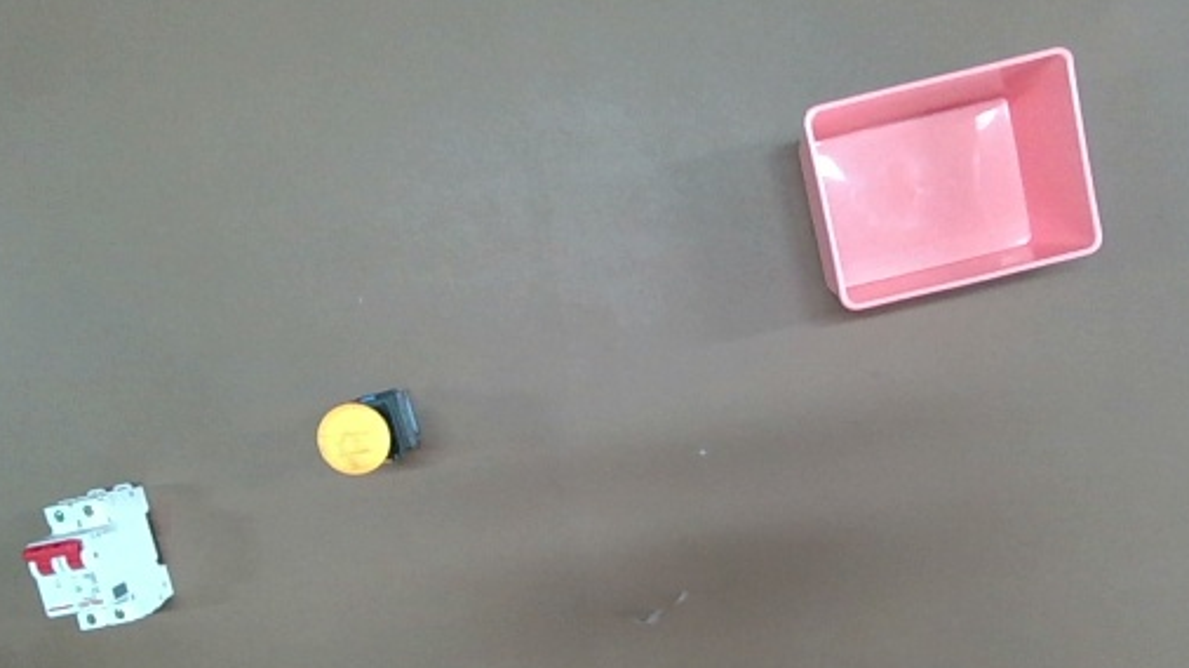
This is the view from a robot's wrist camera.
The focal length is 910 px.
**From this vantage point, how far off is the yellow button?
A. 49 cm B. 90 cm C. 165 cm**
A. 49 cm

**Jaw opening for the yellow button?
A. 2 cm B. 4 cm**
B. 4 cm

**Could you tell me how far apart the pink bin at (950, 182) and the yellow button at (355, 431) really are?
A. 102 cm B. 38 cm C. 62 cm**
B. 38 cm

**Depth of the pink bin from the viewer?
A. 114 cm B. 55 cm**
B. 55 cm

